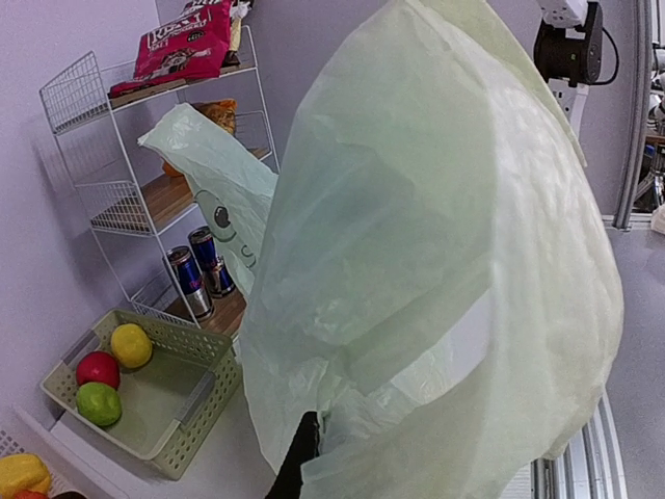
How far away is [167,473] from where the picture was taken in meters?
0.339

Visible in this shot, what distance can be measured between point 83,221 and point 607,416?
87.7 centimetres

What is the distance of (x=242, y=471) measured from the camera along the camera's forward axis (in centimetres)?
36.6

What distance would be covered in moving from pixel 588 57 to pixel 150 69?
2.172ft

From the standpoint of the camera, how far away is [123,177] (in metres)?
0.644

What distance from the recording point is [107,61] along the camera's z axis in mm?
560

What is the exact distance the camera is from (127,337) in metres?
0.517

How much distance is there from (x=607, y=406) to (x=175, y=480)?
55.9 cm

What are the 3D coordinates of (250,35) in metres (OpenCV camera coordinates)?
(-0.153, -0.441, 0.654)

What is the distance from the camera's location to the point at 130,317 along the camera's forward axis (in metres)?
0.556

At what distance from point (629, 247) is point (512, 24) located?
1.687 feet

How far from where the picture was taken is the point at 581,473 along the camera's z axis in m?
0.263

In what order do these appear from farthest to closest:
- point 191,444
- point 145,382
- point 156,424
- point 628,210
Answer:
point 628,210
point 145,382
point 156,424
point 191,444

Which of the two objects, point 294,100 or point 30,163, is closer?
point 30,163

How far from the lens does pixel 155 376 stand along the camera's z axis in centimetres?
51.5

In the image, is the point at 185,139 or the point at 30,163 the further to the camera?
the point at 30,163

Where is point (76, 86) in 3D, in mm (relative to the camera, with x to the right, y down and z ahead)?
(-455, -289, 499)

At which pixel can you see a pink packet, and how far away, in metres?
[187, 42], 0.507 metres
